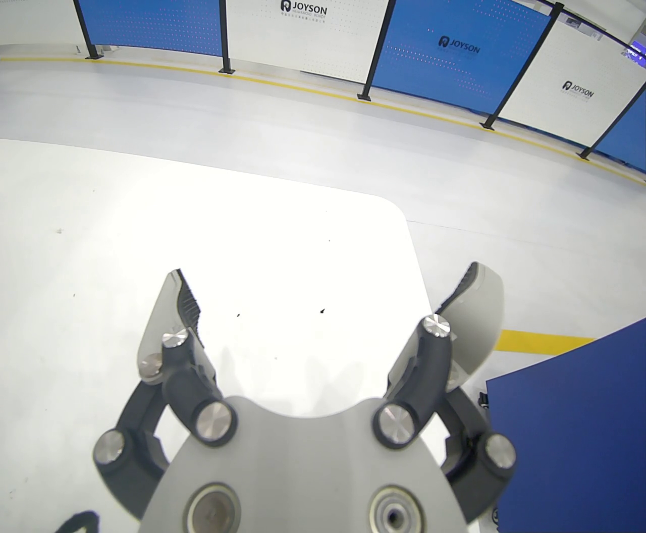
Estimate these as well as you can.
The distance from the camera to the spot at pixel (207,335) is 24.2 cm.
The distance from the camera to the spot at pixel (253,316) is 26.2 cm.
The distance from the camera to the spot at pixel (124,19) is 193.3 cm.
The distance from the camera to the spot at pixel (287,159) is 152.8 cm.
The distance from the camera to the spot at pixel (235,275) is 28.9 cm.
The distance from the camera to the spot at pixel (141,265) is 27.9 cm.
